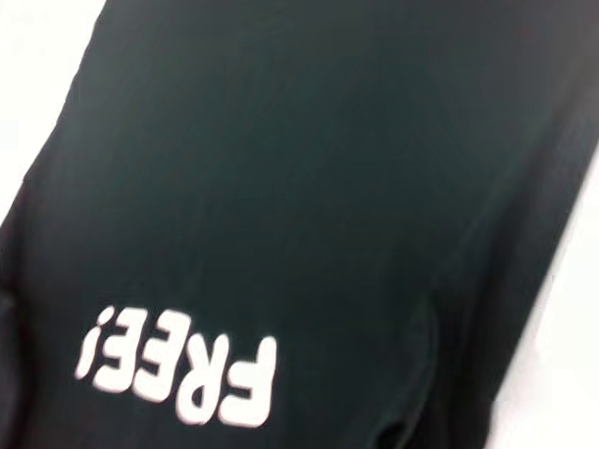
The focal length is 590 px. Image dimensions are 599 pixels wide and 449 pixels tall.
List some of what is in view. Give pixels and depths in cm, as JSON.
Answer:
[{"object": "shirt", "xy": [281, 189], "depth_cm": 38.4}]

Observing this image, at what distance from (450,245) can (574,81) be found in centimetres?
10.0

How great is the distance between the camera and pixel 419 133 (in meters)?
0.338

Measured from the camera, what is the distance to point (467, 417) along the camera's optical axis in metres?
0.258

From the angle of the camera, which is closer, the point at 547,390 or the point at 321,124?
the point at 547,390

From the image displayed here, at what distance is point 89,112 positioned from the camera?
57.9cm

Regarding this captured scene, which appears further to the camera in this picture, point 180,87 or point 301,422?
point 180,87

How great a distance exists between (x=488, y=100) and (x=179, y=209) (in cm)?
23.0

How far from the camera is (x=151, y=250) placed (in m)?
0.436

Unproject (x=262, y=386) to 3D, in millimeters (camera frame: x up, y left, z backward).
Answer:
(-90, 21, -328)

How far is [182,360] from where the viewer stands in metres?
0.371

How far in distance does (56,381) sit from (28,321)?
76 millimetres

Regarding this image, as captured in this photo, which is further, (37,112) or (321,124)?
(37,112)

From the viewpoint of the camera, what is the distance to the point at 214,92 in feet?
1.551

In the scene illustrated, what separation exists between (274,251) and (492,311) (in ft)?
0.468

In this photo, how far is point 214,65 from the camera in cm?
48.9

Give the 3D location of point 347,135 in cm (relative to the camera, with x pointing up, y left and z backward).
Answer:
(5.5, -3.0, -37.0)

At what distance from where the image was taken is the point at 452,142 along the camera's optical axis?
1.055 feet
